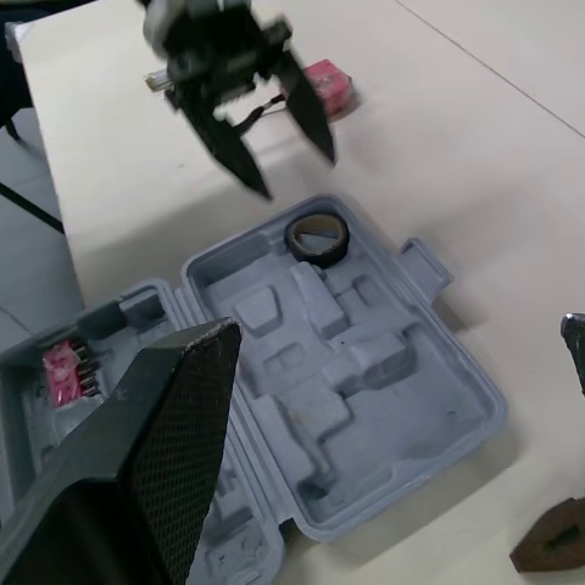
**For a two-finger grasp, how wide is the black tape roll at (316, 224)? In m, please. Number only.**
0.04

